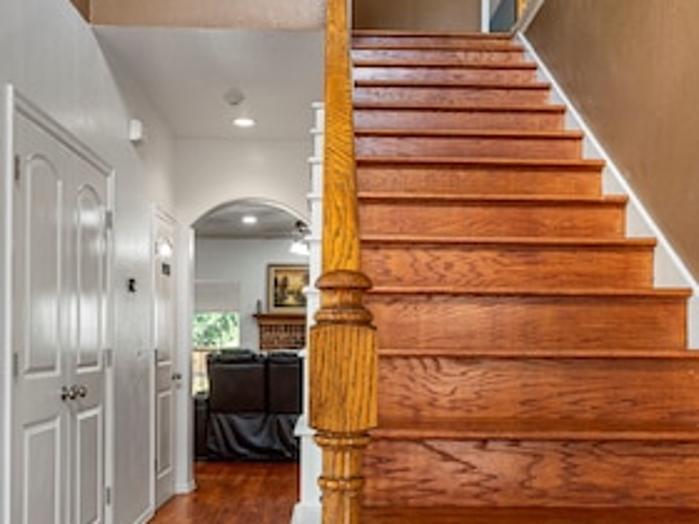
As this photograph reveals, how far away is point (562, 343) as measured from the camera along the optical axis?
2295mm

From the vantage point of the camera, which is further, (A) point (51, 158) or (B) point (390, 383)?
(A) point (51, 158)

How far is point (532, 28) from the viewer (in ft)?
14.6

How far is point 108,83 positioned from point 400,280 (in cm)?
226

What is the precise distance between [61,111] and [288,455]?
4293 mm

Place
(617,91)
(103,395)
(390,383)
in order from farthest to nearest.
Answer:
(103,395) > (617,91) > (390,383)

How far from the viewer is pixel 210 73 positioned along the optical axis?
4.37m

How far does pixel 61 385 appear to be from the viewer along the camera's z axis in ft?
10.5

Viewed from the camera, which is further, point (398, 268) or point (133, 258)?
point (133, 258)

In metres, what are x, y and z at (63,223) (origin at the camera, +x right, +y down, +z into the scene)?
(-1.16, -0.15, 3.25)

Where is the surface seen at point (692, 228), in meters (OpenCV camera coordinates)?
(1.01, -0.09, 2.39)

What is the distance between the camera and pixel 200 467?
256 inches

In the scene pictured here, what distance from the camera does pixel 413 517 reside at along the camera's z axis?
5.36ft

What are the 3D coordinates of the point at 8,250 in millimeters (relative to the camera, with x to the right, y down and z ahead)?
(-1139, -33, 2660)

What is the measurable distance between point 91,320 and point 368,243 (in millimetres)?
1766

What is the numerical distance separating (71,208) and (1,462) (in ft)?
3.86

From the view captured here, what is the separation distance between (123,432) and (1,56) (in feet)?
6.97

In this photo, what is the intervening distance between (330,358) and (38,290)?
2323 mm

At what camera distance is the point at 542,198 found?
9.34 feet

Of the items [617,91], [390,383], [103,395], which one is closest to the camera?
[390,383]

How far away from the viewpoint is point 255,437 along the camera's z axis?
22.3 ft

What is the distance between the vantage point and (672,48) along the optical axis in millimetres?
2597

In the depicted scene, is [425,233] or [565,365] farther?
[425,233]
